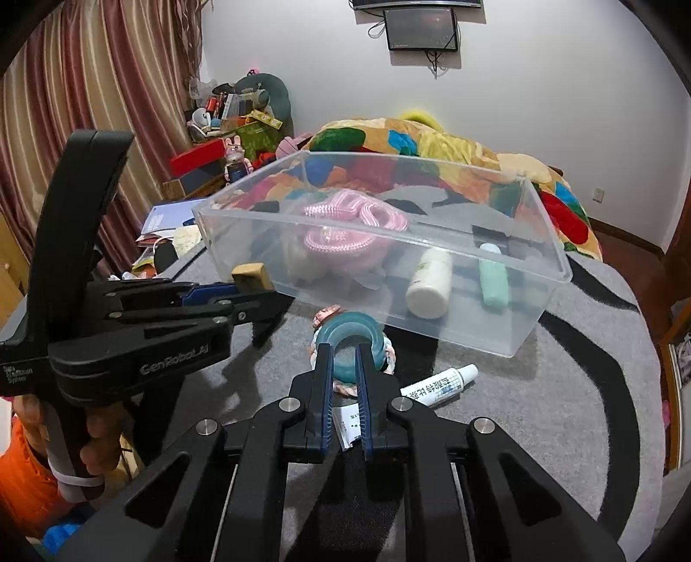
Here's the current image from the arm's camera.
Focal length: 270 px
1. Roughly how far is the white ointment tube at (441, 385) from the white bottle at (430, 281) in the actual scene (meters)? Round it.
0.05
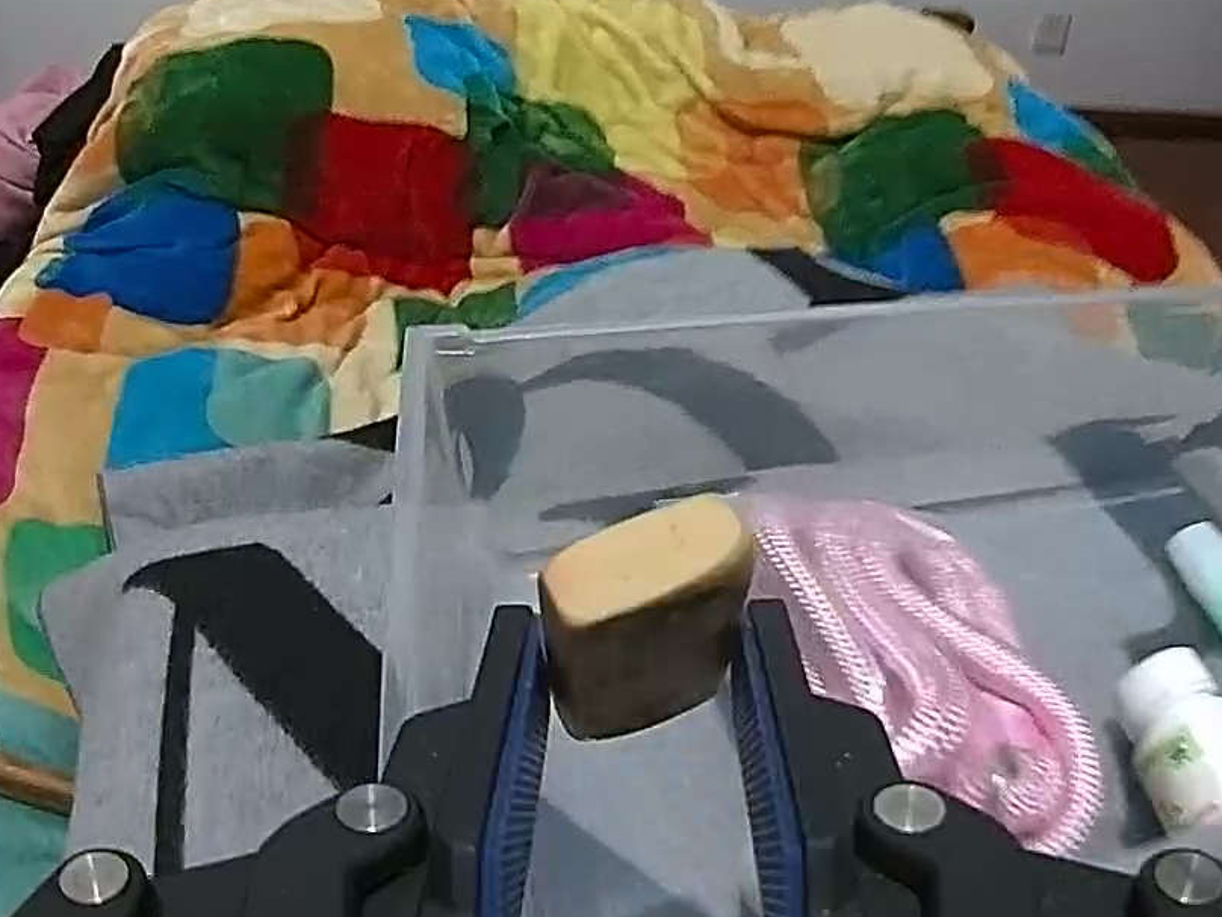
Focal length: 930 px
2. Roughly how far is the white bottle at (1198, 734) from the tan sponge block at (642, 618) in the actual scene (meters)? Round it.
0.16
